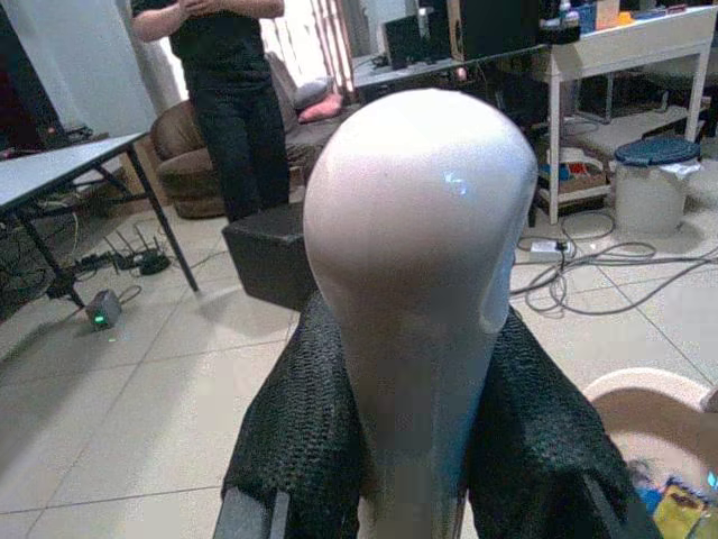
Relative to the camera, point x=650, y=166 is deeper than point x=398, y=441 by 1261 mm.
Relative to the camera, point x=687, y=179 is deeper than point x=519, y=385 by 1259 mm.
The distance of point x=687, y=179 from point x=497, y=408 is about 1588 mm.
